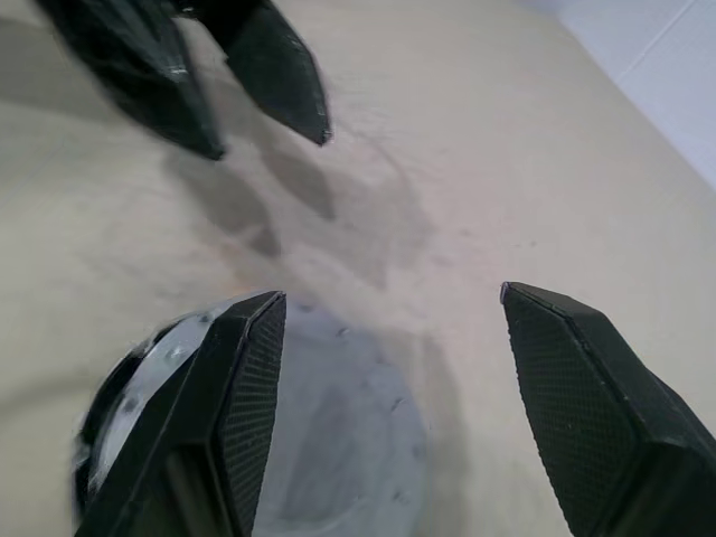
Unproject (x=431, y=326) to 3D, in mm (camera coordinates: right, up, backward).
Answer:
(37, -27, -209)

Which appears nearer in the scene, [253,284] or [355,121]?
[253,284]

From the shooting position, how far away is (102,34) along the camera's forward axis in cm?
10.3

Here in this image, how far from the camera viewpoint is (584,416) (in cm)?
6.9

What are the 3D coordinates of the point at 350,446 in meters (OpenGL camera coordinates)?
(0.000, -0.056, -0.138)

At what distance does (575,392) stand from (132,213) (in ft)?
0.566

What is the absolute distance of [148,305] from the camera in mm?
160

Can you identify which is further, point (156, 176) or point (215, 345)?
point (156, 176)

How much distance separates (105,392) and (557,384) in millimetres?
119

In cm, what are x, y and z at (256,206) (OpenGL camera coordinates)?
(-4.6, 3.0, -21.2)

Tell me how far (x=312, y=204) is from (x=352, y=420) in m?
0.120

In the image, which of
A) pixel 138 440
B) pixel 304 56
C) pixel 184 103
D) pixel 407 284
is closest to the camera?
pixel 138 440

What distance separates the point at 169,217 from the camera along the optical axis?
0.614 feet

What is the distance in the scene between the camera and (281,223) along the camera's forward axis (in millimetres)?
212

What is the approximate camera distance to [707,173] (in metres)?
0.557

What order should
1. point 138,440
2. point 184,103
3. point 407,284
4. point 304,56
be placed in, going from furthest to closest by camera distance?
point 407,284
point 304,56
point 184,103
point 138,440

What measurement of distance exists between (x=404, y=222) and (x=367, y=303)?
0.219ft

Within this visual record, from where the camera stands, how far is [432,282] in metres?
0.228

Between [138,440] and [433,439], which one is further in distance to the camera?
[433,439]

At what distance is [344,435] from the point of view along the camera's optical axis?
0.139 metres

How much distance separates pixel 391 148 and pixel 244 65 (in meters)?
0.140

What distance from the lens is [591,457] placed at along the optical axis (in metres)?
0.067
